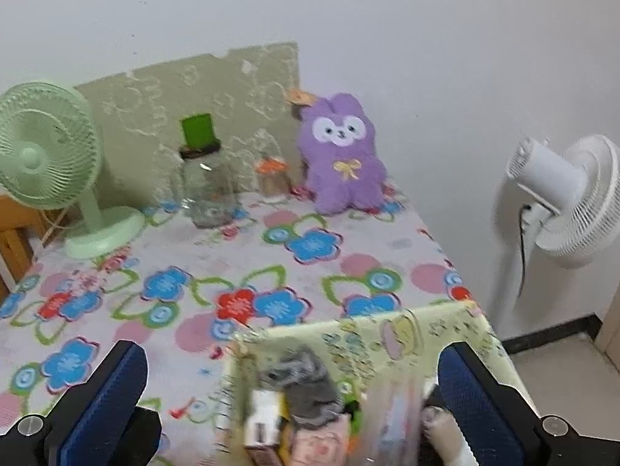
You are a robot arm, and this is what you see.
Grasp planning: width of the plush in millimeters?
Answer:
Just about 120 mm.
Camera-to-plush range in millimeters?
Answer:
612 mm.
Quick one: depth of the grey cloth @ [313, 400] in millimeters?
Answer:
It's about 231 mm away.
